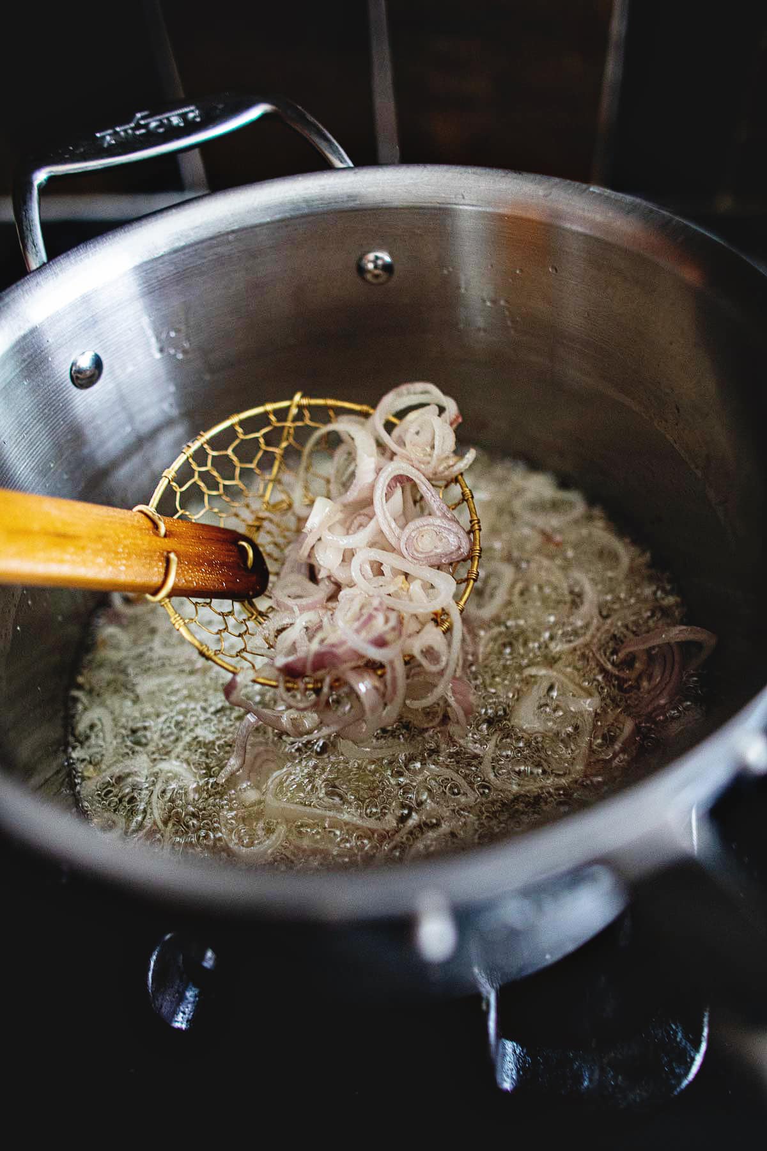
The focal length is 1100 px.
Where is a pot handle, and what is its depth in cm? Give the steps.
Pixel: (149, 145)
Edge pixels: (14, 194), (302, 109)
Apparent span = √((302 - 14)² + (194 - 109)²) = 300 px
True span ≈ 10.6 cm
Depth = focal length · true span / apparent span = 1100 · 10.6 / 300 = 38.9 cm
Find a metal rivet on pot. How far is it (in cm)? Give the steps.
Pixel: (434, 929)
Edge pixels: (431, 892), (437, 962)
Apparent span = √((437 - 431)² + (962 - 892)²) = 70 px
True span ≈ 1.7 cm
Depth = focal length · true span / apparent span = 1100 · 1.7 / 70 = 26.7 cm
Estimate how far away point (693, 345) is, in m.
0.375
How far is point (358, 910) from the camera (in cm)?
26.1
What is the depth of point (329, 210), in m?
0.408
